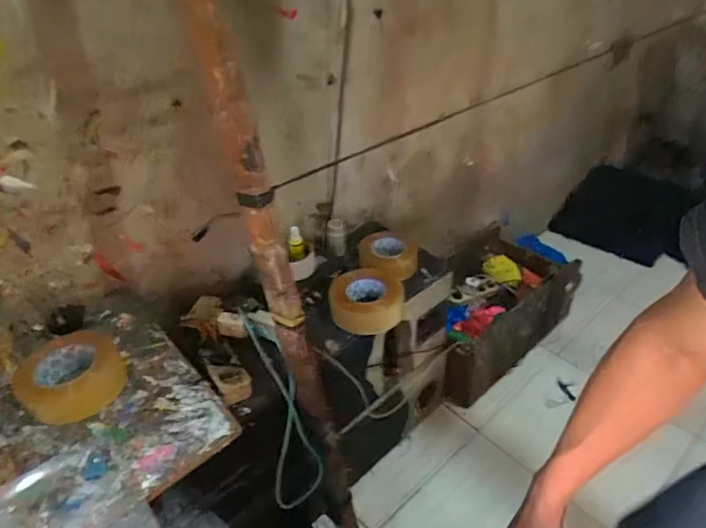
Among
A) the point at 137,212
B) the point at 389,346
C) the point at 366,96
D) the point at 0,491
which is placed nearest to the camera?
the point at 0,491

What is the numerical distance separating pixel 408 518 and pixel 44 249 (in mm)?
940

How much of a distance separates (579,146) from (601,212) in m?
0.300

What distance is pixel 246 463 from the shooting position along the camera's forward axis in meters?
0.907

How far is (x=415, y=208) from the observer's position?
148.5cm

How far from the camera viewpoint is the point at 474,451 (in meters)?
1.277

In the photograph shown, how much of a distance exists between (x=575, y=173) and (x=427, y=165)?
681 millimetres

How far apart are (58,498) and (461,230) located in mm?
1329

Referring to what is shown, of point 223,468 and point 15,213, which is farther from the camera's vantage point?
point 223,468

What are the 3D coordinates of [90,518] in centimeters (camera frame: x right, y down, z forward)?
(-29.4, 28.6, 55.7)

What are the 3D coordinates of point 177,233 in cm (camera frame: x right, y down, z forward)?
(-32.4, -5.6, 91.7)

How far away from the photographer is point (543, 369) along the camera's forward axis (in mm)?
1409

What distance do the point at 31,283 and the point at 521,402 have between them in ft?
3.880

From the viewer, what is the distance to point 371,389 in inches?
42.17

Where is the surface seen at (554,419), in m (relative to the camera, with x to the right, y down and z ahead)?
(0.542, 0.419, 1.340)

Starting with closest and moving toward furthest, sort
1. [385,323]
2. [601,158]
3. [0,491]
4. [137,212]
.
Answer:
1. [0,491]
2. [137,212]
3. [385,323]
4. [601,158]

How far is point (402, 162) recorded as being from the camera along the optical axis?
4.274 ft

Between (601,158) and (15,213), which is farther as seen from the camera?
(601,158)

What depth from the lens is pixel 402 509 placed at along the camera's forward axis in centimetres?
115.9

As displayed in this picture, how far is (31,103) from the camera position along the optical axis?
2.234 feet

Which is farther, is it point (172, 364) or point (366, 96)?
point (366, 96)

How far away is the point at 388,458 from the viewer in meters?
1.222

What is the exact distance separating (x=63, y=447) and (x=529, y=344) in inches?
47.27
